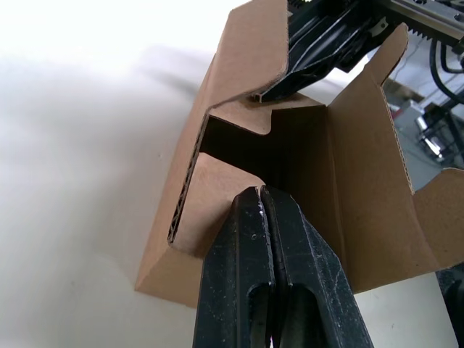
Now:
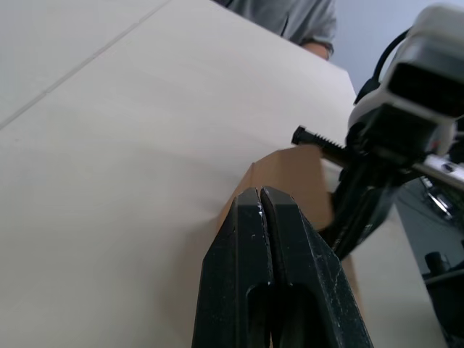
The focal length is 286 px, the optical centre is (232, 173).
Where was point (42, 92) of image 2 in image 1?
out of view
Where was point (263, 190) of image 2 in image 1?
on the gripper
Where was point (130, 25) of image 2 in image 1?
out of view
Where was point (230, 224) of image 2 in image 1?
on the gripper
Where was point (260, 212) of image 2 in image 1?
on the gripper
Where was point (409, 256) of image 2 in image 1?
hidden
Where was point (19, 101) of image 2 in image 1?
out of view
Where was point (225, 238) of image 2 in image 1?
on the gripper
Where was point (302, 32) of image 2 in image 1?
out of view
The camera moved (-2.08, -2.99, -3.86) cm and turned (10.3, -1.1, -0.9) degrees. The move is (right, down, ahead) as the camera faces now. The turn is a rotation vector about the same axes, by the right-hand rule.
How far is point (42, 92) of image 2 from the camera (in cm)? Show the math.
Same point in image 1: out of view, so can't triangulate
Estimated depth ≈ 21.8 cm
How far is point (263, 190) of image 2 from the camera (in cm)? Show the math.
Same point in image 1: it moves with the camera, so can't triangulate
Estimated depth ≈ 8.8 cm
